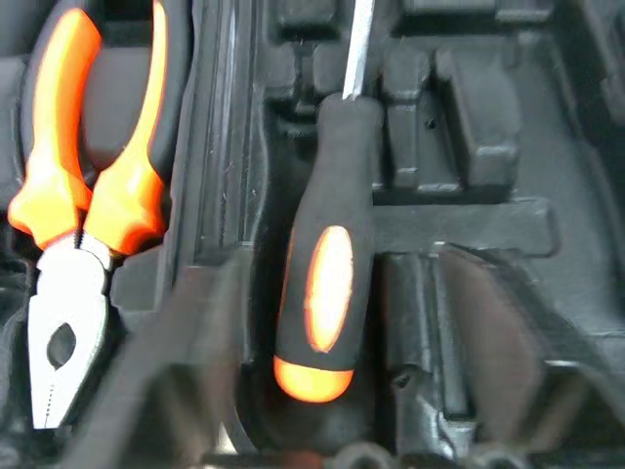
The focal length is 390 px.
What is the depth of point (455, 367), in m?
0.101
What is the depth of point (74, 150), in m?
0.119
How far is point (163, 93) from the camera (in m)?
0.117
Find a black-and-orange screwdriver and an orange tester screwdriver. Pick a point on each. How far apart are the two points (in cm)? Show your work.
Black-and-orange screwdriver: at (330, 246), depth ≈ 9.6 cm
Orange tester screwdriver: at (53, 200), depth ≈ 10.6 cm
Gap in the image plane ≈ 7.8 cm
Depth gap = 10.6 - 9.6 = 1.0 cm
Straight-line distance = √(gap in the image plane² + depth gap²) = √(7.8² + 1.0²) = 7.9 cm
